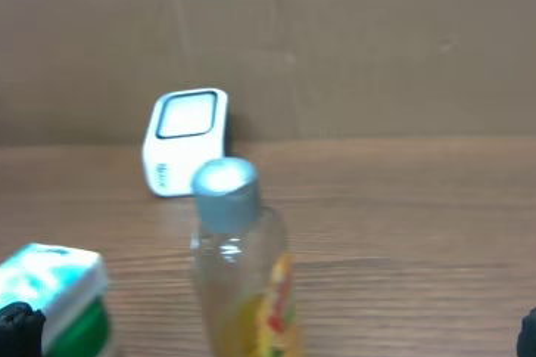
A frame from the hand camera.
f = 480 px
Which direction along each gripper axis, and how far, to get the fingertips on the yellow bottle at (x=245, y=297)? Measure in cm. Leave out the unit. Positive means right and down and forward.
-2.2, 8.3, 10.4
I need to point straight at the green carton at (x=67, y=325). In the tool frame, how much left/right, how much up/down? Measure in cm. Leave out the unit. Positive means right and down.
-11.8, 11.4
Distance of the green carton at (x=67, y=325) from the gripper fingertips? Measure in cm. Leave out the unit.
20.1
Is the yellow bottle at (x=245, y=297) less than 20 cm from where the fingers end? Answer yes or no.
Yes.
